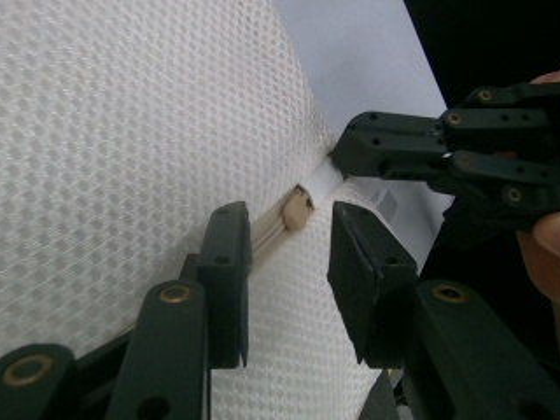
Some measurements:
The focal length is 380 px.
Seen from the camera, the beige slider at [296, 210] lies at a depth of 145mm.
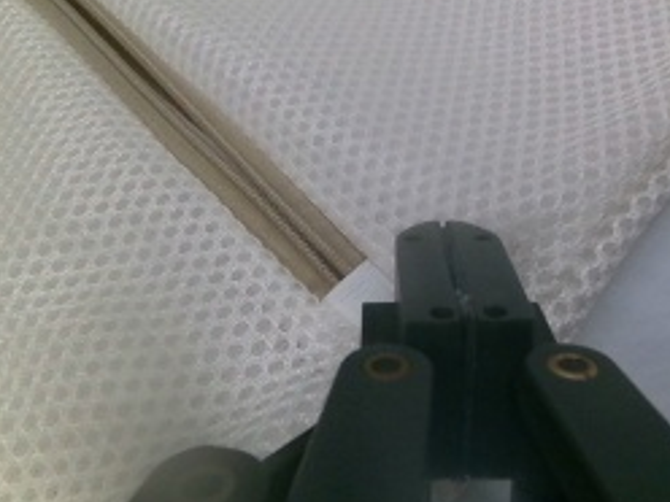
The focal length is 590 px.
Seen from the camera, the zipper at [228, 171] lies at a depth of 116mm.
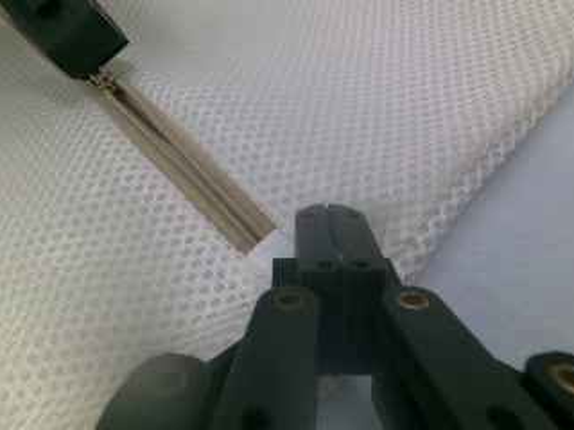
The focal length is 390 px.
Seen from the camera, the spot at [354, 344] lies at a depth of 75mm.
